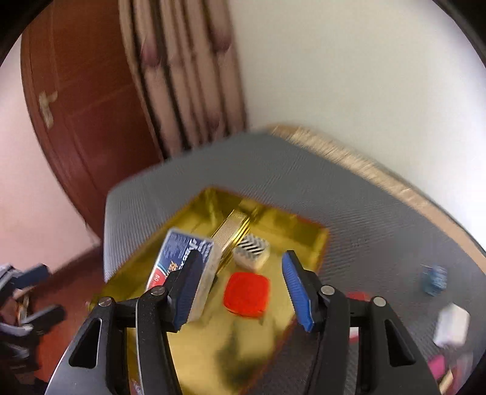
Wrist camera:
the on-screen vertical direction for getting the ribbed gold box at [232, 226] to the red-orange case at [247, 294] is down
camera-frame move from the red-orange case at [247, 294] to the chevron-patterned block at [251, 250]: 0.2 inches to the right, 1.6 inches up and 1.0 inches forward
